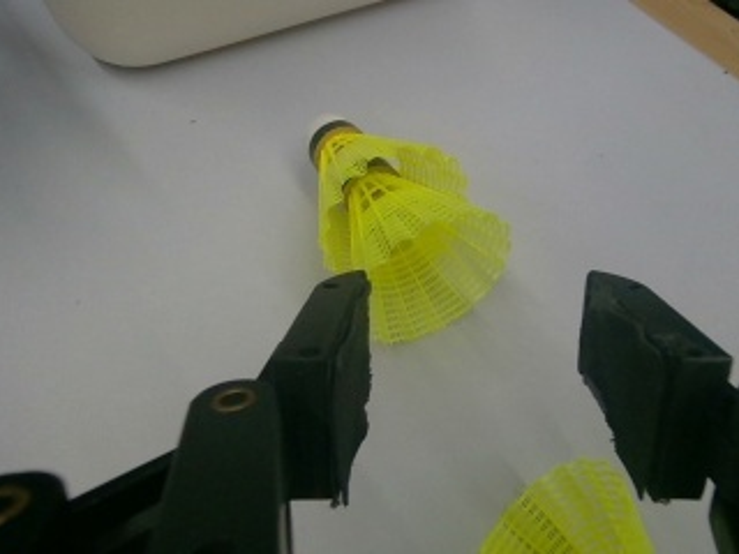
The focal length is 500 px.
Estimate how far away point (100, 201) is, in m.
0.215
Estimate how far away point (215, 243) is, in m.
0.213
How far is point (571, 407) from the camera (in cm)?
19.8
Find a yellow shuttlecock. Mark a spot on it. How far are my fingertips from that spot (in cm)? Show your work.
Where the fingertips would meet: pixel (473, 306), depth ≈ 11.2 cm
Yellow shuttlecock: pixel (405, 231), depth ≈ 16.9 cm
Forward = object depth − fingertip depth = 16.9 − 11.2 = 5.7 cm
Right of the fingertips ≈ -1.8 cm
Down from the fingertips ≈ -2.1 cm
Straight-line distance = √(forward² + right² + down²) = √(5.7² + (-1.8)² + (-2.1)²) = 6.3 cm
